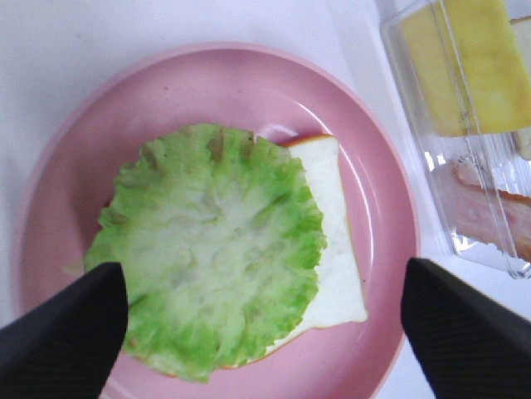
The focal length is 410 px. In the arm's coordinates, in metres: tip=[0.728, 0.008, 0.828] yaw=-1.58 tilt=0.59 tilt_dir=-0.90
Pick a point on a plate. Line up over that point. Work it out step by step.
Plate: at (264, 91)
Going straight down, the gripper lands at: (185, 250)
Gap right in the image ≈ 0.047 m
Gap up in the image ≈ 0.079 m
Image right, in the arm's axes = (cos(yaw), sin(yaw)) = (cos(-1.58), sin(-1.58)) = (-0.009, -1.000)
Image up, in the arm's axes = (-sin(yaw), cos(yaw)) = (1.000, -0.009)
Move = gap right · image right + gap up · image up = 0.047 · (-0.009, -1.000) + 0.079 · (1.000, -0.009) = (0.079, -0.048) m
Goal = tip + move = (0.728, 0.008) + (0.079, -0.048) = (0.807, -0.040) m
Distance to move = √(0.079² + (-0.048)²) = 0.092 m
Lined up to begin with (within 0.02 m)? 0.092 ≥ 0.02, so no
